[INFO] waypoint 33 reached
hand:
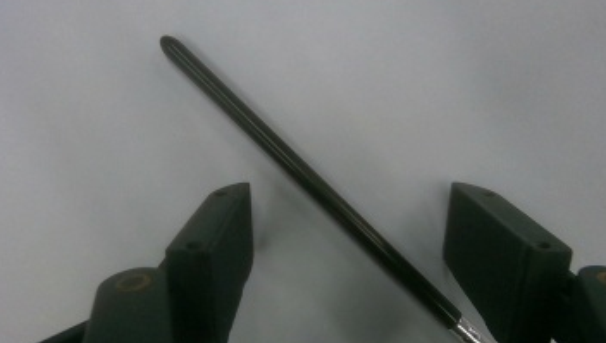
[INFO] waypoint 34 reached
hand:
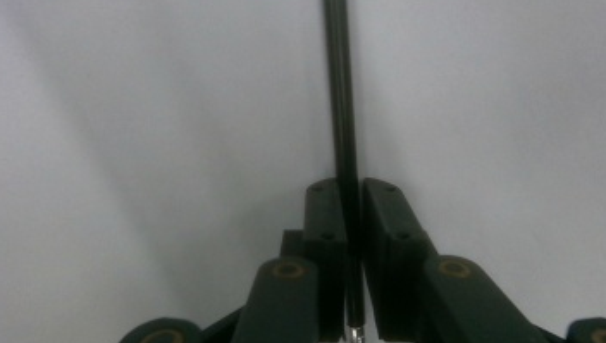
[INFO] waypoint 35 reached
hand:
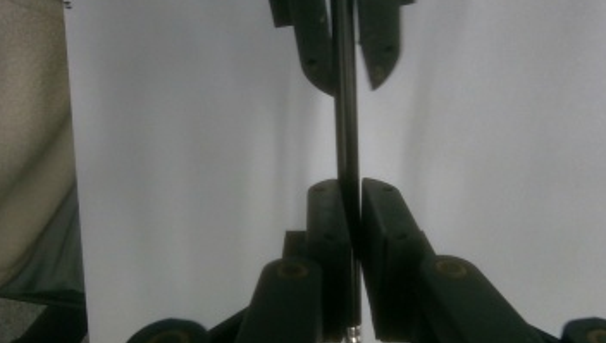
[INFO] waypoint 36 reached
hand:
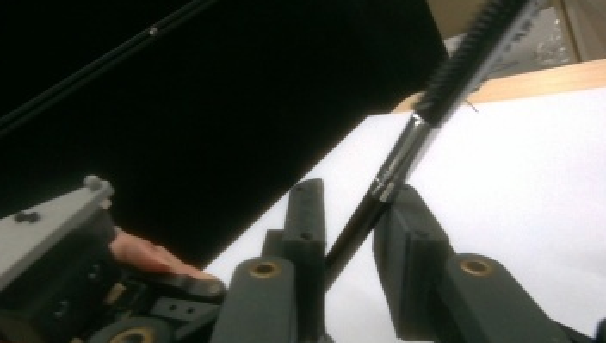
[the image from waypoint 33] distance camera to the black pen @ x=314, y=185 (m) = 0.119
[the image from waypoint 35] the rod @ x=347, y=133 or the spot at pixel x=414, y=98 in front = rod @ x=347, y=133
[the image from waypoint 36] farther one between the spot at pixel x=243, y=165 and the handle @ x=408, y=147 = spot at pixel x=243, y=165
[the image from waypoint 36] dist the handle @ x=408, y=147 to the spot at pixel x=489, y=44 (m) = 0.025
